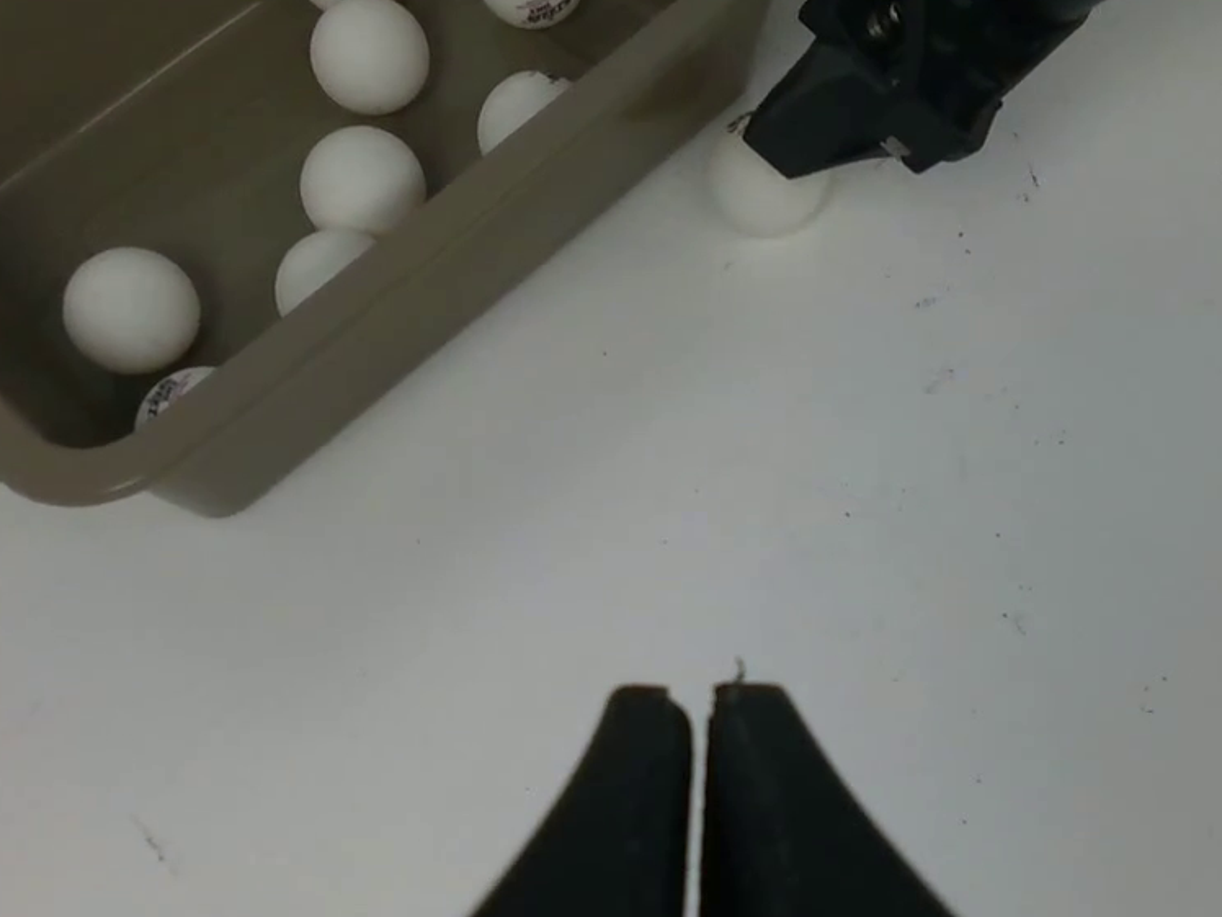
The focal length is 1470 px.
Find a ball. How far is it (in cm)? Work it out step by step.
Location: (128, 306)
Endpoints: (85, 357), (175, 267)
Apparent size = √((175 − 85)² + (357 − 267)²) = 127 px
Actual size ≈ 3.9 cm
Depth = focal length × actual size / apparent size = 1470 × 3.9 / 127 = 45.1 cm
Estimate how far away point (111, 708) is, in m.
0.427
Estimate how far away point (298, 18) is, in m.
0.558
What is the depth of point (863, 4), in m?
0.389
